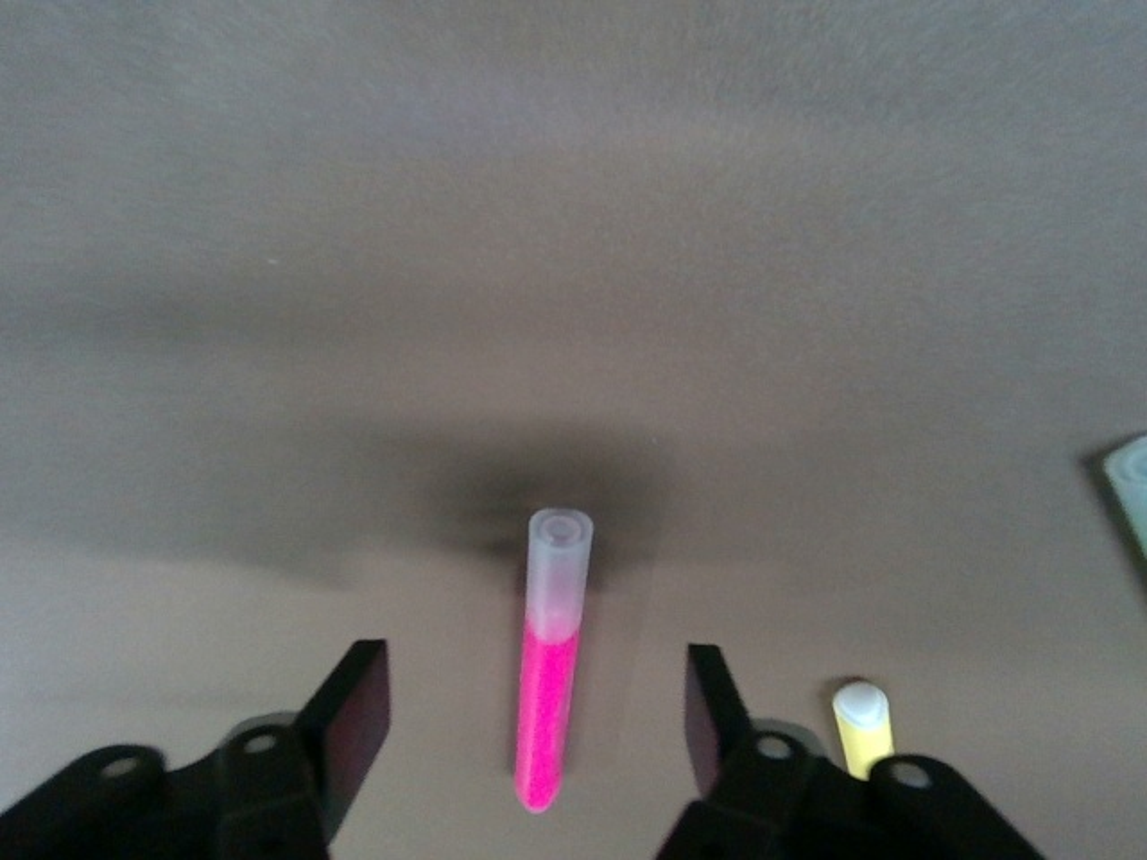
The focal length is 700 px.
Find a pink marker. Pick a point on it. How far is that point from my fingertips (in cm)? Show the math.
Where the fingertips would meet: pixel (534, 700), depth ~ 16.4 cm
Pink marker: pixel (549, 667), depth ~ 19.4 cm
Ahead = object depth - fingertip depth = 19.4 - 16.4 = 3.0 cm
Right of the fingertips ~ 0.2 cm
Down from the fingertips ~ 0.2 cm
Distance = sqrt(ahead**2 + right**2 + down**2) = sqrt(3.0**2 + 0.2**2 + 0.2**2) = 3.0 cm
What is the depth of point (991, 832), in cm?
9.1
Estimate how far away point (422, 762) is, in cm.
24.5
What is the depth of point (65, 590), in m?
0.193
